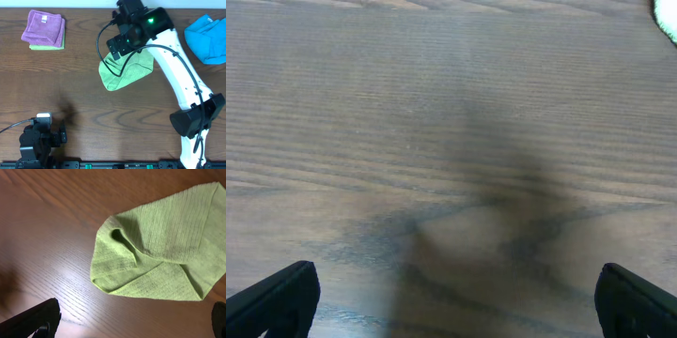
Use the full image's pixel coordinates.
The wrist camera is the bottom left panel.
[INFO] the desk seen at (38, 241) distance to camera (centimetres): 31.8
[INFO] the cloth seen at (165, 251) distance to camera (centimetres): 31.0
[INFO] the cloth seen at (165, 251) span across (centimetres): 28.9
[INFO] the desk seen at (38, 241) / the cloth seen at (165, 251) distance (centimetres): 25.6
